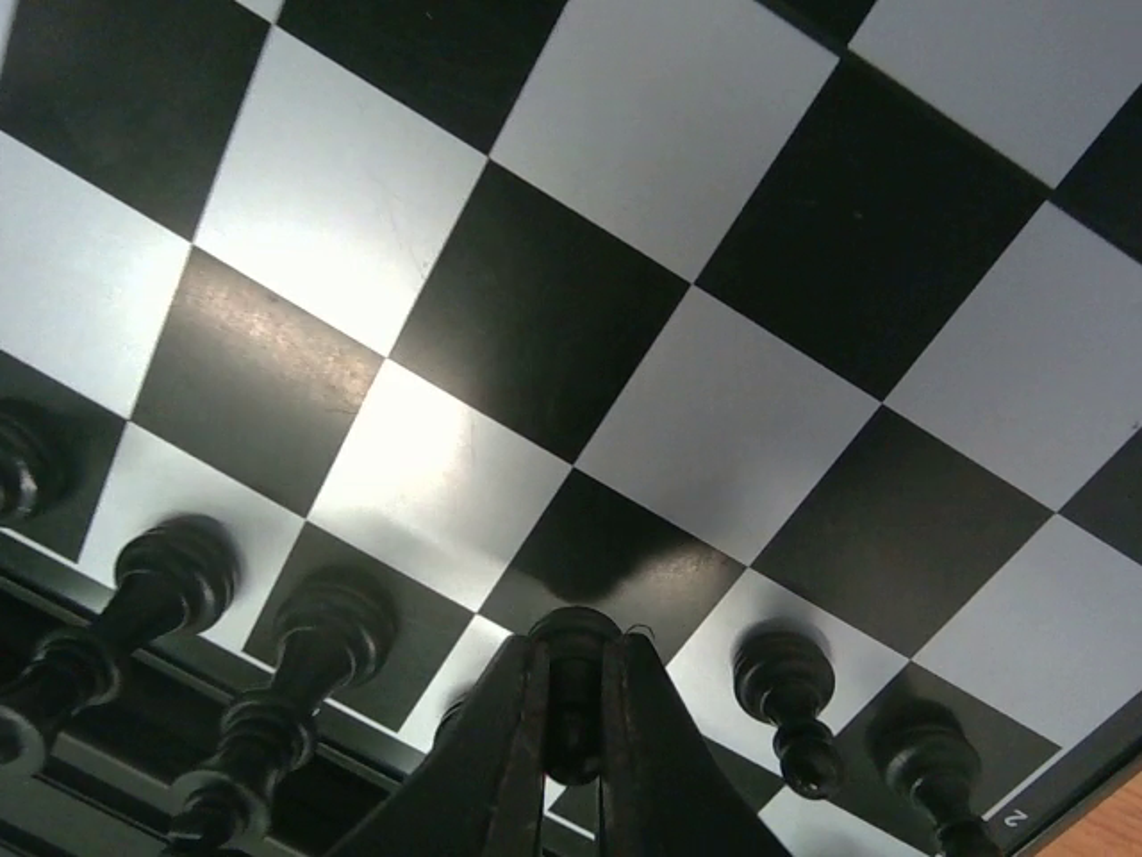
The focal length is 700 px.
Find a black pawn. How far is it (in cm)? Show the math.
Position in the image: (782, 673)
Endpoints: (779, 630), (796, 792)
Apparent size = sqrt((796 - 779)^2 + (792 - 630)^2) = 163 px
Real size: about 2.4 cm
Distance = focal length * real size / apparent size = 700 * 2.4 / 163 = 10.3 cm
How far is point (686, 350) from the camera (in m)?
0.10
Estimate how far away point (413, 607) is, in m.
0.12
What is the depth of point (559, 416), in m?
0.10
